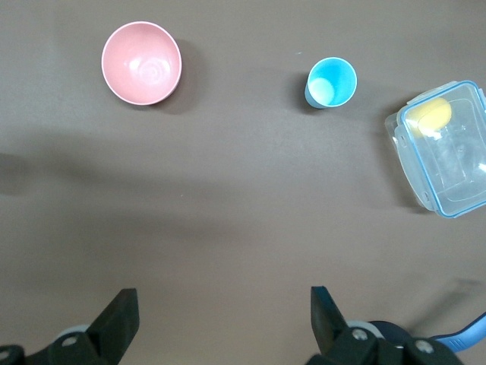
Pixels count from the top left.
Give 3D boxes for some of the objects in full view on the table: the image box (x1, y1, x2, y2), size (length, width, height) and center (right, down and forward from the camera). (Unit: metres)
- pink bowl: [102, 21, 181, 105], [0.130, 0.129, 0.050], [-0.172, -0.206, 0.519] m
- blue cup: [305, 57, 357, 109], [0.082, 0.077, 0.065], [0.143, -0.168, 0.508] m

